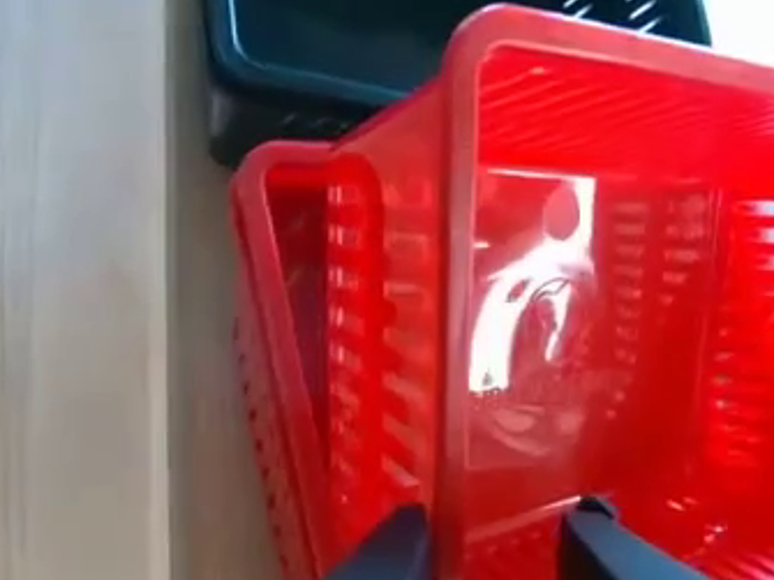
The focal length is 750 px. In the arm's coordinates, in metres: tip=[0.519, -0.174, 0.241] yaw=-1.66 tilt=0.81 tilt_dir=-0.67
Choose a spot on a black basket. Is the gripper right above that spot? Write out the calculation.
Black basket: pixel (324, 54)
Where the gripper would land: (288, 571)
Gap right in the picture ≈ 0.003 m
Gap up in the picture ≈ 0.159 m
Picture right, in the arm's axes = (cos(yaw), sin(yaw)) = (cos(-1.66), sin(-1.66)) = (-0.089, -0.996)
Picture up, in the arm's axes = (-sin(yaw), cos(yaw)) = (0.996, -0.089)
Move = gap right · picture right + gap up · picture up = 0.003 · (-0.089, -0.996) + 0.159 · (0.996, -0.089) = (0.158, -0.017) m
Goal = tip + move = (0.519, -0.174) + (0.158, -0.017) = (0.677, -0.191) m
Length of the move = √(0.158² + (-0.017)²) = 0.159 m
Lined up (within 0.02 m)? 0.159 ≥ 0.02, so no
